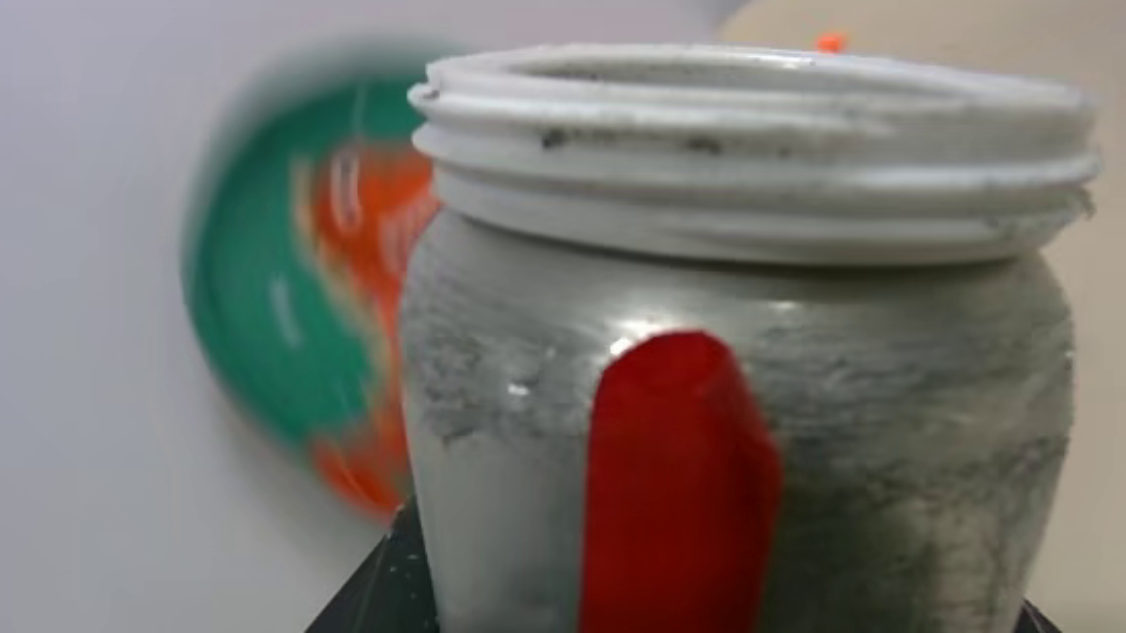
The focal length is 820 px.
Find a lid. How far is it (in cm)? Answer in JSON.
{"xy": [559, 138], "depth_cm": 5.3}
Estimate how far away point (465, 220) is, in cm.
6.1
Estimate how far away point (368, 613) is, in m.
0.067
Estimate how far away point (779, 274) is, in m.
0.055
